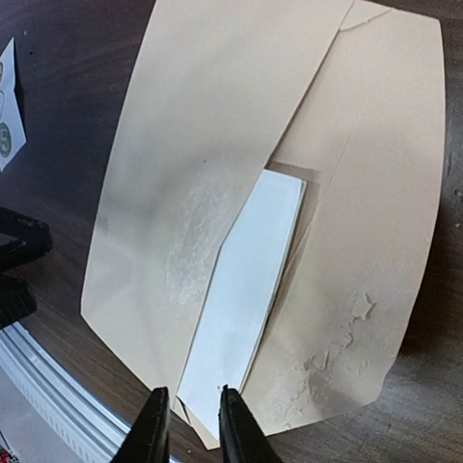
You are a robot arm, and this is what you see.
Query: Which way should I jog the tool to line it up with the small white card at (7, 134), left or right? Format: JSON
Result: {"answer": "left"}
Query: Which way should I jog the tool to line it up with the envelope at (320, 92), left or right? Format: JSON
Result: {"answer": "right"}
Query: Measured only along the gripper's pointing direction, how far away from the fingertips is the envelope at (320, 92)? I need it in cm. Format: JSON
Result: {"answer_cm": 5.1}
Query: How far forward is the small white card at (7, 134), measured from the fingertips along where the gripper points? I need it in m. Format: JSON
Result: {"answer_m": 0.205}
